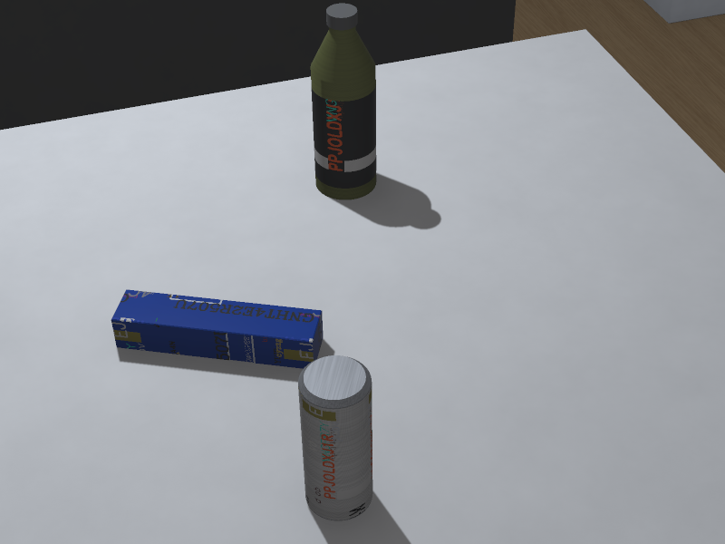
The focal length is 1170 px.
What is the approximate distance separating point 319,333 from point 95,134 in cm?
44.3

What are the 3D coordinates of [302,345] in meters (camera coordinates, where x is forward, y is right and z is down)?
(1.015, -0.052, 0.064)

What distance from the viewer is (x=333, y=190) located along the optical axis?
48.08 inches

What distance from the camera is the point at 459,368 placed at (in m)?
1.032

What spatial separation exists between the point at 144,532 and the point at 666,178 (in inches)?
26.59

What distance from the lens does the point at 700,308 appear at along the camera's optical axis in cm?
108.9

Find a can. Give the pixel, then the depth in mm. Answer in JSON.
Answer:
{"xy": [336, 436], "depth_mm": 839}

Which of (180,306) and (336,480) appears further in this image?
(180,306)

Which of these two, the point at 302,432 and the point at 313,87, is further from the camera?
the point at 313,87

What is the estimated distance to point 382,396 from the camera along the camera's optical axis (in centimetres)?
100.7

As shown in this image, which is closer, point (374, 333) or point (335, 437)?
point (335, 437)

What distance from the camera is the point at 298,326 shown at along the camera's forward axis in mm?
1024

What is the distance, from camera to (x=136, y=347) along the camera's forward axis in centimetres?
105.3

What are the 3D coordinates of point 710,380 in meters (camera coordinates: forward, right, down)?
(1.018, 0.304, 0.094)

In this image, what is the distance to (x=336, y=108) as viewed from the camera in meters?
1.154

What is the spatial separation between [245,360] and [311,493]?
0.599 ft

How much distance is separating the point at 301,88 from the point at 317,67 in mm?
257

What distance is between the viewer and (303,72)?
169.4 centimetres
